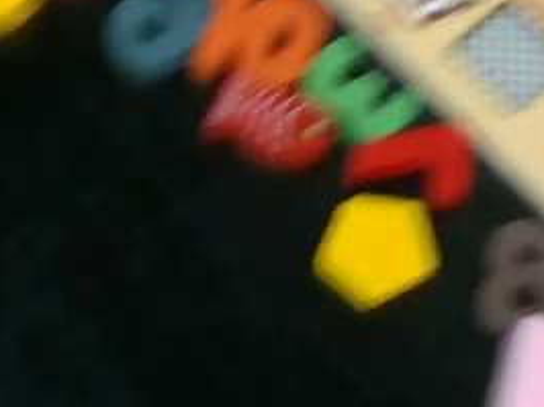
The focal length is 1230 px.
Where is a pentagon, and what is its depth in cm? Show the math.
Location: (379, 252)
Edge pixels: (317, 277), (431, 217)
Apparent size = √((431 − 317)² + (277 − 217)²) = 129 px
Real size ≈ 4.3 cm
Distance = focal length × real size ÷ apparent size = 1230 × 4.3 ÷ 129 = 41.0 cm
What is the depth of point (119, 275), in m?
0.398
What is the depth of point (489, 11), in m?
0.432
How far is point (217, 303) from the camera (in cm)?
39.7
